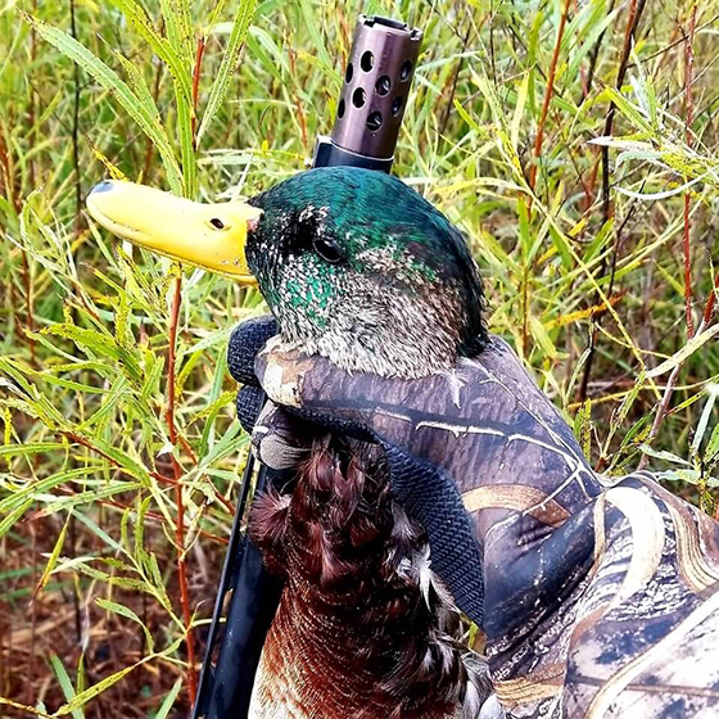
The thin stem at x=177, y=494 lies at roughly seven hundred twenty-two millimetres from the camera.
